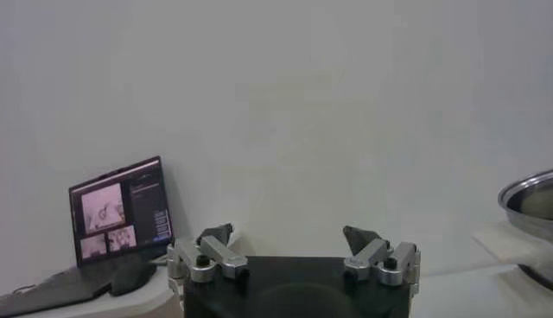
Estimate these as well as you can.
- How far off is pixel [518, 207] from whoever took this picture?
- 36.3 cm
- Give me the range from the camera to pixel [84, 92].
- 86.6 cm
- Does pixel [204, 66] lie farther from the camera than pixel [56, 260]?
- No
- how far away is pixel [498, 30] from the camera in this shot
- 56.5 cm
